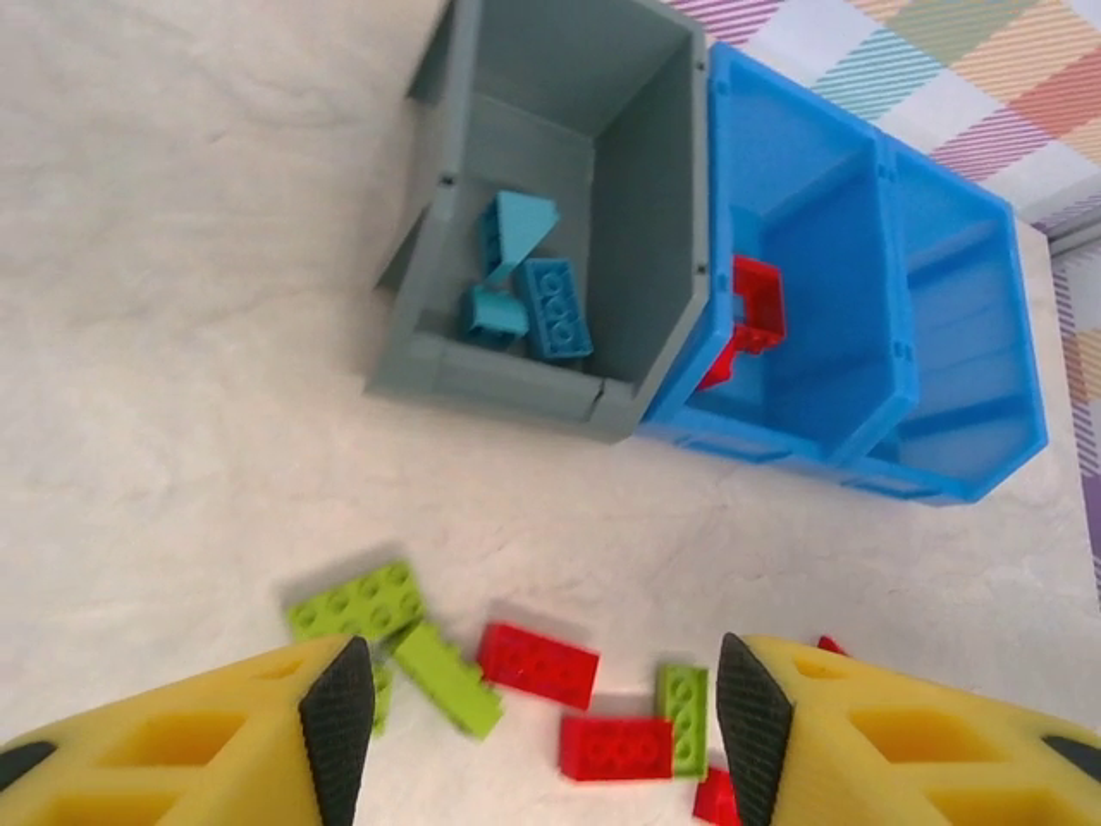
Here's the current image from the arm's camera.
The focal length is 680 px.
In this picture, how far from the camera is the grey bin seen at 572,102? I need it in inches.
18.2
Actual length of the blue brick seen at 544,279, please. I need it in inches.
2.5
